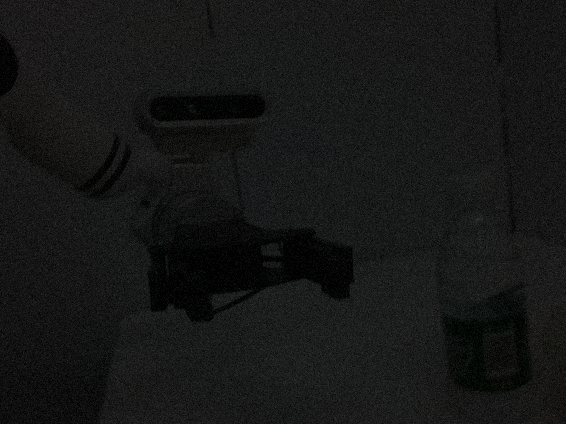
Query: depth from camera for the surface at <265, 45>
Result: Close to 33.1 inches.
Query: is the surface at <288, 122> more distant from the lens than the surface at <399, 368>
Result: yep
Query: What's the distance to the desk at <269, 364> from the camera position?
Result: Somewhere near 23.7 inches.
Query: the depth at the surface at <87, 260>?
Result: It's 33.0 inches away.
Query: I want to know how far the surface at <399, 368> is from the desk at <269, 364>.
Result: About 5.1 inches, straight-line.
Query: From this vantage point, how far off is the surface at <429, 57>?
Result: Somewhere near 34.4 inches.
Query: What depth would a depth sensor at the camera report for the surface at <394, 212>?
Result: It's about 35.8 inches away.
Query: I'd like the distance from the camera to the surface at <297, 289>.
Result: Looks like 32.5 inches.
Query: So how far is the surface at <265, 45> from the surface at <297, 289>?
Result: It comes to 13.3 inches.
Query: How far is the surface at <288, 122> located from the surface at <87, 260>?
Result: It comes to 13.3 inches.
